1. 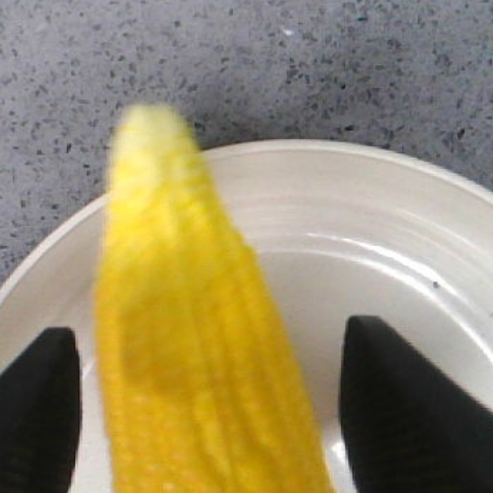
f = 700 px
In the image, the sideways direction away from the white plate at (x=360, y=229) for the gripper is left.
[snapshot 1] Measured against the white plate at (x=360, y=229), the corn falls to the left in the image.
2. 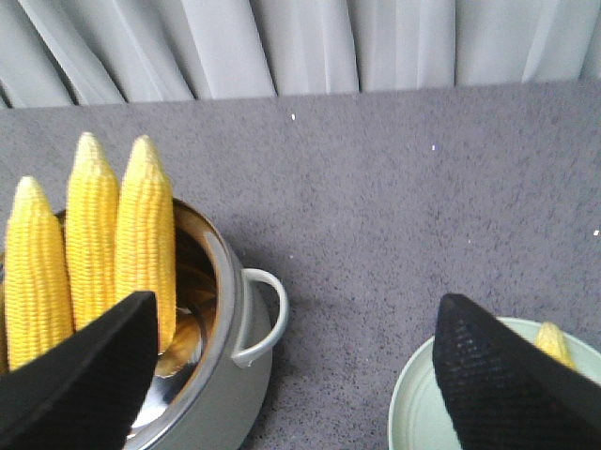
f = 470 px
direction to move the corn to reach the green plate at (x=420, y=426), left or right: right
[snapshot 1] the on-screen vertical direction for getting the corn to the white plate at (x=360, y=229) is up
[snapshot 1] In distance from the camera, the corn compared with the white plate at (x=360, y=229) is closer.
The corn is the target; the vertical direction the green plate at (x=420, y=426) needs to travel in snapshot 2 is up.
